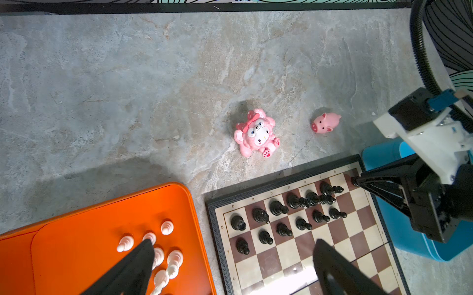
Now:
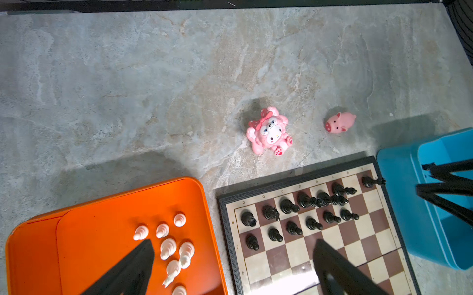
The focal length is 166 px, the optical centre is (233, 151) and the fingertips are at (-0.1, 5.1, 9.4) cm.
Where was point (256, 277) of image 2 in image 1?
[248, 282]
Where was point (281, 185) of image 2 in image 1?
[270, 186]
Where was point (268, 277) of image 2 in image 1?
[260, 281]
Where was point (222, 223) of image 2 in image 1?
[212, 228]
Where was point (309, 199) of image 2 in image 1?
[298, 199]
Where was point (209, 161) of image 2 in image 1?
[197, 166]
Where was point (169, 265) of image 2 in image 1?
[157, 276]
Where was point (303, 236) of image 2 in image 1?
[293, 237]
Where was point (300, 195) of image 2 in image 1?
[290, 196]
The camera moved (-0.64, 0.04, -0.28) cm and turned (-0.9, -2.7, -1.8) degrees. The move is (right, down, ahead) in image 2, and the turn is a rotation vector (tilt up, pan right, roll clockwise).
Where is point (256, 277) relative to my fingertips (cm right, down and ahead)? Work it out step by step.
Same point in image 1: (248, 282)
Lens distortion: small
Corrected for the turn = (248, 282) rotated by (0.9, 2.7, 1.8) degrees = (252, 279)
Disparity in x = 252 - 256 = -4 px, too small to triangulate
Estimated depth ≈ 22.3 cm
Right of the camera ≈ 3.2 cm
Down from the camera ≈ 15.9 cm
From the fingertips = (right, down, depth) - fingertips = (3.2, 15.9, 22.3) - (-0.1, 5.1, 9.4) = (3.3, 10.8, 12.9) cm
Between the fingers? no
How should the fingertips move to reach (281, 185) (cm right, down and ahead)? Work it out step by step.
Same point in image 1: (270, 186)
Lens distortion: small
Corrected for the turn = (270, 186) rotated by (0.9, 2.7, 1.8) degrees = (277, 185)
Disparity in x = 277 - 281 = -4 px, too small to triangulate
Estimated depth ≈ 25.4 cm
Right of the camera ≈ 7.3 cm
Down from the camera ≈ 4.9 cm
From the fingertips = (right, down, depth) - fingertips = (7.3, 4.9, 25.4) - (-0.1, 5.1, 9.4) = (7.4, -0.2, 16.0) cm
Between the fingers? no
